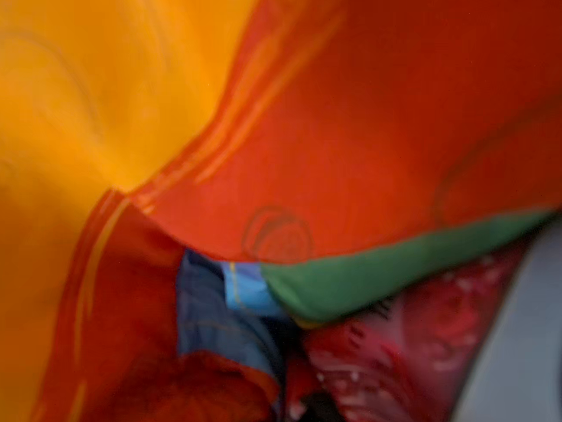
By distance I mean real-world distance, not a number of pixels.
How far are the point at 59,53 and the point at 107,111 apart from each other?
0.035ft

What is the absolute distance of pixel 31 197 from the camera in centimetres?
7.2

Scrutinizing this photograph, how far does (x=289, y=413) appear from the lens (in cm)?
7.7

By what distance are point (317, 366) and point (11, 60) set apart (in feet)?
0.290

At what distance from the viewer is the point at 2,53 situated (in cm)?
5.2

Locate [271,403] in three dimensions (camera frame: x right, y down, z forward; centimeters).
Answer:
(-0.3, 4.8, 7.8)

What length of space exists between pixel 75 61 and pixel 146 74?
0.040 ft

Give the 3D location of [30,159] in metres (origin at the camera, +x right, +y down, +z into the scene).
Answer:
(-0.058, -0.011, 0.069)

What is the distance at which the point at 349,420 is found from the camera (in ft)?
0.209

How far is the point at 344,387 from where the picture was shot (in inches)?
2.68

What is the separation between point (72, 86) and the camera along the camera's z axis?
5.3 centimetres

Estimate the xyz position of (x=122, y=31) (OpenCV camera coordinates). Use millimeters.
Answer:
(-26, -28, 49)

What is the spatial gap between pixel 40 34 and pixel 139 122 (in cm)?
1.9

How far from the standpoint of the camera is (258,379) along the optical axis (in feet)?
0.268

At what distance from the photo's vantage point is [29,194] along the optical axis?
7.2cm

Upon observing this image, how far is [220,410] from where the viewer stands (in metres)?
0.072
